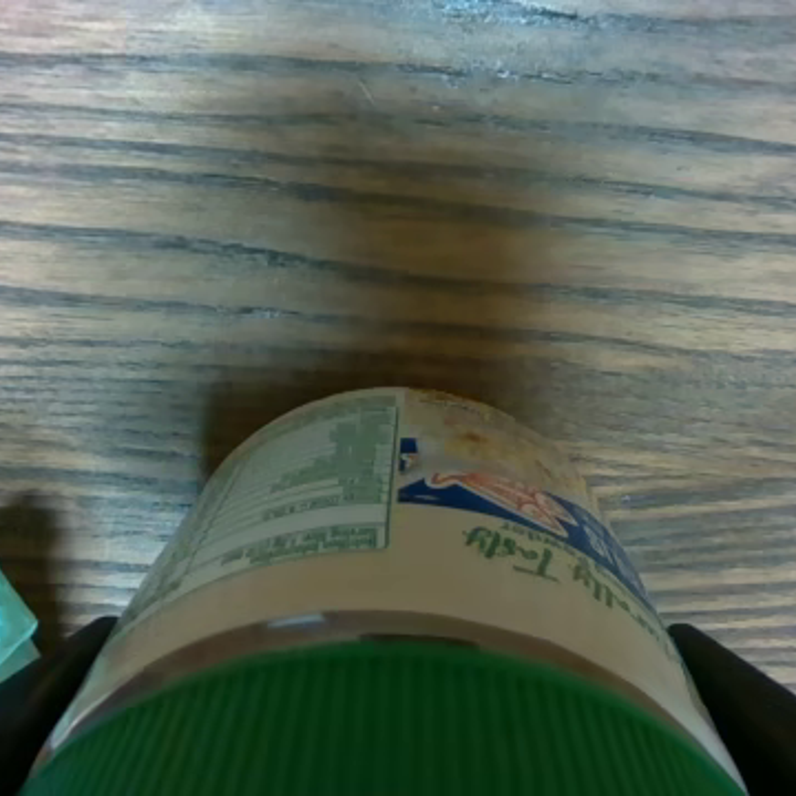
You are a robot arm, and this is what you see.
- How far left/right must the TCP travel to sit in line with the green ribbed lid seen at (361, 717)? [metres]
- Left: 0.003 metres.
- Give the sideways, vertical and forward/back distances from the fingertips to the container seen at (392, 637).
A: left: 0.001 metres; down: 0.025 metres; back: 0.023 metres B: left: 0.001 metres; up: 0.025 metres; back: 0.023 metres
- B
